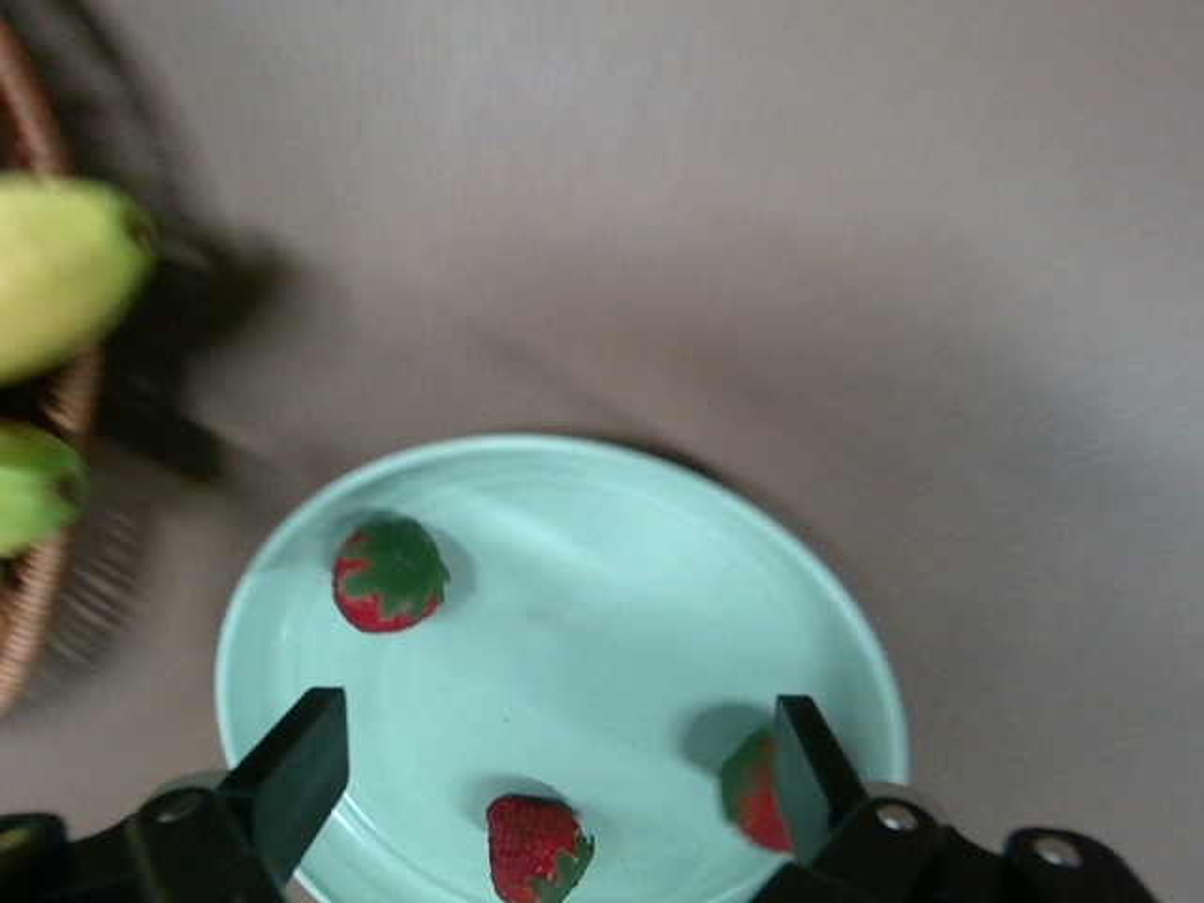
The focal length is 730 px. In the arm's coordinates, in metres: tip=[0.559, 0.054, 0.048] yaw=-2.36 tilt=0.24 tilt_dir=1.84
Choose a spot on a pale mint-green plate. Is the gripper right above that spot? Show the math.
Pale mint-green plate: at (621, 565)
Going straight down, the gripper lands at: (594, 616)
Error right in the image ≈ 0.008 m
Error up in the image ≈ 0.017 m
Image right, in the arm's axes = (cos(yaw), sin(yaw)) = (cos(-2.36), sin(-2.36)) = (-0.710, -0.704)
Image up, in the arm's axes = (-sin(yaw), cos(yaw)) = (0.704, -0.710)
Move = error right × image right + error up × image up = 0.008 × (-0.710, -0.704) + 0.017 × (0.704, -0.710) = (0.006, -0.018) m
Target = tip + move = (0.559, 0.054) + (0.006, -0.018) = (0.565, 0.036) m
Distance to move = √(0.006² + (-0.018)²) = 0.019 m
Lined up (within 0.02 m)? 0.019 < 0.02, so yes
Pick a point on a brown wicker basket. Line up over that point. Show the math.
Brown wicker basket: at (38, 621)
Going straight down, the gripper lands at: (594, 616)
Error right in the image ≈ -0.157 m
Error up in the image ≈ 0.005 m
Image right, in the arm's axes = (cos(yaw), sin(yaw)) = (cos(-2.36), sin(-2.36)) = (-0.710, -0.704)
Image up, in the arm's axes = (-sin(yaw), cos(yaw)) = (0.704, -0.710)
Move = error right × image right + error up × image up = -0.157 × (-0.710, -0.704) + 0.005 × (0.704, -0.710) = (0.115, 0.107) m
Target = tip + move = (0.559, 0.054) + (0.115, 0.107) = (0.674, 0.161) m
Distance to move = √(0.115² + 0.107²) = 0.157 m
Already lined up (within 0.02 m)? 0.157 ≥ 0.02, so no
